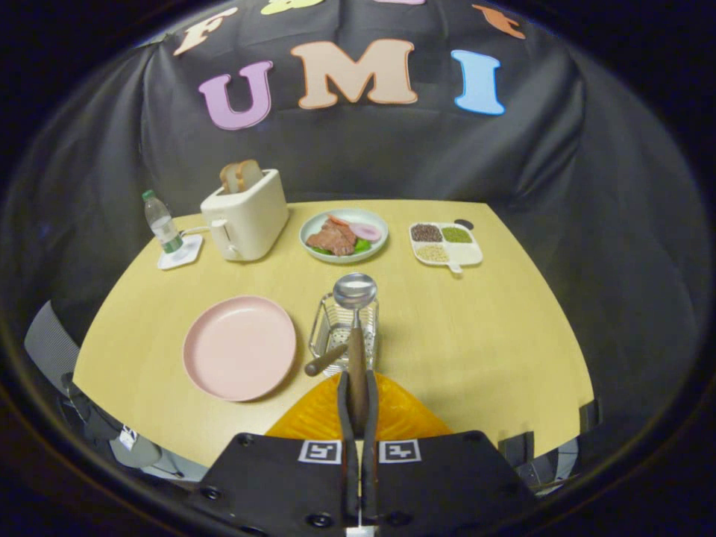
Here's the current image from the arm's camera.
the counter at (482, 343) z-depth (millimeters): 344
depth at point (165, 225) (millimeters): 461
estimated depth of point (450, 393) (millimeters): 283
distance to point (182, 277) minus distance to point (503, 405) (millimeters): 237
